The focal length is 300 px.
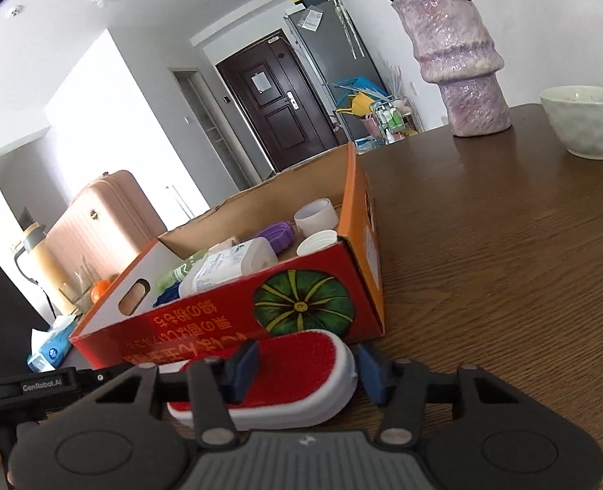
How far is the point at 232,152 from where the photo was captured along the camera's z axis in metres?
4.015

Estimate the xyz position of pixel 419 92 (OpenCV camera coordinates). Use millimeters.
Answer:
(650, -873, 1461)

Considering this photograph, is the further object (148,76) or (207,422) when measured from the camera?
(148,76)

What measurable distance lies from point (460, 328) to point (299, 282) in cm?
9.4

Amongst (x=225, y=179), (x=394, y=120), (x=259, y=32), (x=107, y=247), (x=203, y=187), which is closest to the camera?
(x=107, y=247)

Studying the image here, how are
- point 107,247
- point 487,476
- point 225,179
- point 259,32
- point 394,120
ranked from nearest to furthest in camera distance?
point 487,476
point 107,247
point 394,120
point 225,179
point 259,32

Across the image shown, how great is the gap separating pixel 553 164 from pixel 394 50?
5.630 ft

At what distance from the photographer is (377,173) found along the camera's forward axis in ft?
1.375

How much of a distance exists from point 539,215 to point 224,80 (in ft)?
16.523

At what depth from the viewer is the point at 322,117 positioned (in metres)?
4.406

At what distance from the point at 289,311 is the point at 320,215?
0.166 meters

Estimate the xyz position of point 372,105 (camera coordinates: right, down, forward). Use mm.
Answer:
(522, -1062, 2079)

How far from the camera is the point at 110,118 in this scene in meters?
2.461

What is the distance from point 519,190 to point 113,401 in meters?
0.314

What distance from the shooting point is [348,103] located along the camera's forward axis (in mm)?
2556

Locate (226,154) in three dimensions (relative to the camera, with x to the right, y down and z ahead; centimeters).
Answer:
(-97.5, -118.6, 376.9)

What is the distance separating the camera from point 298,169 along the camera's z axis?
1.165 feet

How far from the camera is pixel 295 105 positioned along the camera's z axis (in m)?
4.363

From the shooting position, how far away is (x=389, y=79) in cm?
212.4

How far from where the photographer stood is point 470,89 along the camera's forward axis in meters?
0.348

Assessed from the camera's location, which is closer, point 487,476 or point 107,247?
point 487,476

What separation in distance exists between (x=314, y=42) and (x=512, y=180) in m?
2.887

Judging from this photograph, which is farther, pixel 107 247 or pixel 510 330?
pixel 107 247
